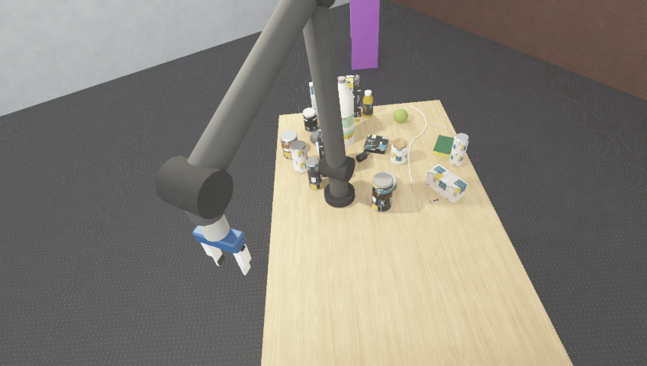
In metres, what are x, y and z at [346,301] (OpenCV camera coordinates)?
(0.070, 0.358, 1.050)

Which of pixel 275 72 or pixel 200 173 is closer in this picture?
pixel 200 173

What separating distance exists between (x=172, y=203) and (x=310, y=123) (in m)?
1.054

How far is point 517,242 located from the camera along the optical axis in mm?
1978

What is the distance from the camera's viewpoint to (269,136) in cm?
285.2

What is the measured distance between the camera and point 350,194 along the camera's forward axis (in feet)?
4.265

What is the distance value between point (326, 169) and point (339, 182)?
0.075 metres

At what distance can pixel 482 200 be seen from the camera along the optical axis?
4.177 ft

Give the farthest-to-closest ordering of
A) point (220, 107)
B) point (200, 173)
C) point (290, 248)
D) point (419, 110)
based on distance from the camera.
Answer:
1. point (419, 110)
2. point (290, 248)
3. point (220, 107)
4. point (200, 173)

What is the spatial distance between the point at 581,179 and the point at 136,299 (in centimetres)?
281.7

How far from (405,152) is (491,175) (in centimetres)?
125.0

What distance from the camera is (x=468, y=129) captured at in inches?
106.52

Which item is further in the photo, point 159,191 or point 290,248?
point 290,248

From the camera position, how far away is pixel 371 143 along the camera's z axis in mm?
1501

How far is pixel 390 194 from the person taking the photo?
1.210 meters

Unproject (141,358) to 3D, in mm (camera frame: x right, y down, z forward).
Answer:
(-891, 862, 1705)

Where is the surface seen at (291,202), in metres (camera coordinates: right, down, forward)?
(-0.122, 0.075, 1.345)

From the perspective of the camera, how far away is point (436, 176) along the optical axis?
4.212ft

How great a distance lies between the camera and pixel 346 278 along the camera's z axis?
110.3 cm

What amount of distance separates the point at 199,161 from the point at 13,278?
230.5 centimetres

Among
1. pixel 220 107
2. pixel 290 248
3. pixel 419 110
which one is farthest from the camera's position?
pixel 419 110

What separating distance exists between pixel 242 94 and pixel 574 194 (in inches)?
91.49

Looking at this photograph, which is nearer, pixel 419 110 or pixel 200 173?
pixel 200 173
